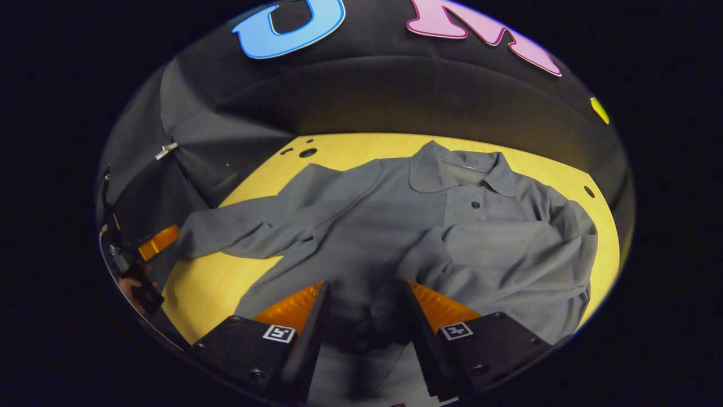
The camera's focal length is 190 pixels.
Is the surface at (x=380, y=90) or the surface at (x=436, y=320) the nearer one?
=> The surface at (x=436, y=320) is closer to the camera.
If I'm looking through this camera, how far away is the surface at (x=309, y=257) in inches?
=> Somewhere near 8.8 in.
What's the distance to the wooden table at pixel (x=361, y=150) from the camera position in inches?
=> Somewhere near 16.4 in.
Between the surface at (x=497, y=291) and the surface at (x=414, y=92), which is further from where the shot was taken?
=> I think the surface at (x=414, y=92).
